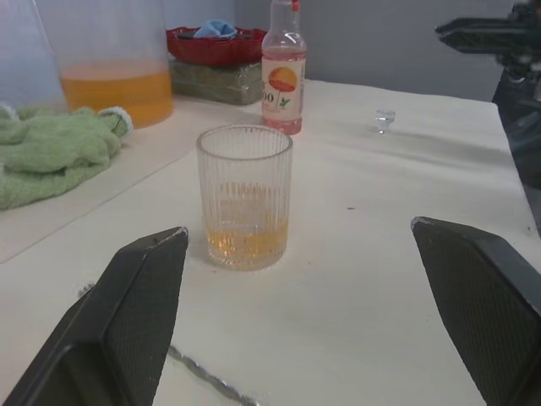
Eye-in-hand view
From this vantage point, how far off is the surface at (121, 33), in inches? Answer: 17.1 inches
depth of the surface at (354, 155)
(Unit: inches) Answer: 17.4 inches
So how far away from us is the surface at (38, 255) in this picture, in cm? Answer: 27.0 centimeters
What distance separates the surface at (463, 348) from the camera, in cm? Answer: 7.7 centimeters
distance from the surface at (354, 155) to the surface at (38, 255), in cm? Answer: 36.2 centimeters
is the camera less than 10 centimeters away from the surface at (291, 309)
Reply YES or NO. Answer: NO
